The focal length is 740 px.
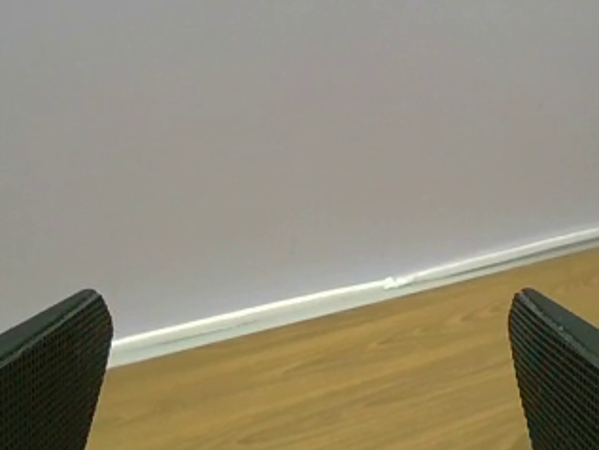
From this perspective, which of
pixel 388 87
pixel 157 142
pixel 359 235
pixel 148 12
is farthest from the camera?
pixel 359 235

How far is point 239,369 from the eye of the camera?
693 mm

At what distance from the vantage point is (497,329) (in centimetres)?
72.2

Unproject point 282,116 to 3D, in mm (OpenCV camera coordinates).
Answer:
(-15, -102, 699)

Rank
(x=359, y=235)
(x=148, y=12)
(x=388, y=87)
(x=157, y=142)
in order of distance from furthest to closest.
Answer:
1. (x=359, y=235)
2. (x=388, y=87)
3. (x=157, y=142)
4. (x=148, y=12)

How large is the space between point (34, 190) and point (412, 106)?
0.366m

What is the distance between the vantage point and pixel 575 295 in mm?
767

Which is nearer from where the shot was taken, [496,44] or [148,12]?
[148,12]

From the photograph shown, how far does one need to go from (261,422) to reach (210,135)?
0.853ft

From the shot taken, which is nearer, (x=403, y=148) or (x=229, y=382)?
(x=229, y=382)

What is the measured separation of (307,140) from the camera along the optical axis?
718 mm

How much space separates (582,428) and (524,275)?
0.729 metres

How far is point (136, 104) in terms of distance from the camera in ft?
2.135

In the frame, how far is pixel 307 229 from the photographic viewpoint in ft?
2.502

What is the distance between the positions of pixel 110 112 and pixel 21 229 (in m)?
0.133

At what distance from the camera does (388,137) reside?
74.5cm

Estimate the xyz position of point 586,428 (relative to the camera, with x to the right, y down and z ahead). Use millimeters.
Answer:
(42, 29, 105)

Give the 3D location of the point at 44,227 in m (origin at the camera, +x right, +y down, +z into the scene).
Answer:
(-0.228, 0.002, 0.673)

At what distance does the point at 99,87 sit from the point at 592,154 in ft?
1.815

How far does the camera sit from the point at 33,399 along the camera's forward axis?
0.382 ft

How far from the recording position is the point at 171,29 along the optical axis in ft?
2.067

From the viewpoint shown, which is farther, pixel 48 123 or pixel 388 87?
pixel 388 87

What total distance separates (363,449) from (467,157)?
343 mm
